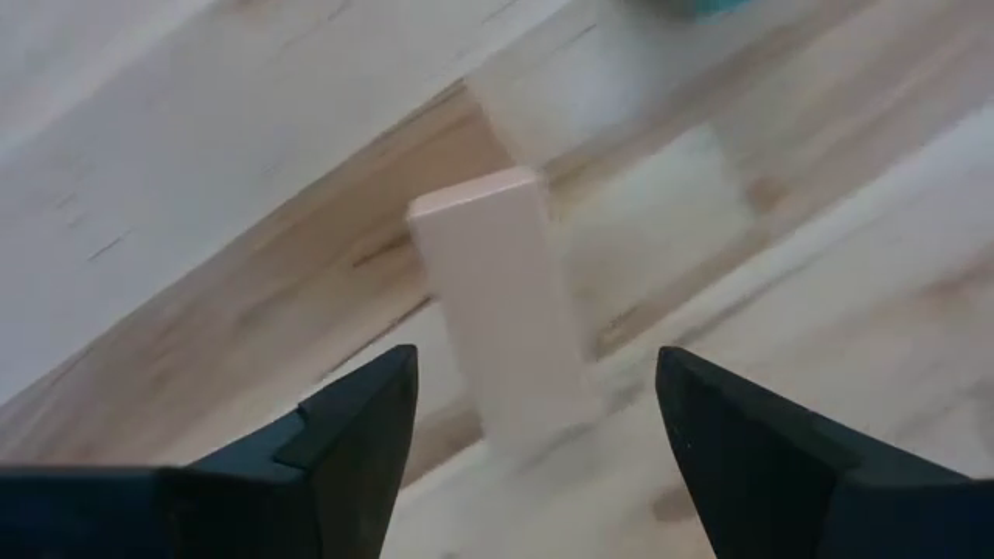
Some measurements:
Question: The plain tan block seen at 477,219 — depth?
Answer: 10.9 cm.

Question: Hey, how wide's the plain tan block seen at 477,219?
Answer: 2.8 cm.

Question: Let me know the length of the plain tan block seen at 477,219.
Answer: 6.4 cm.

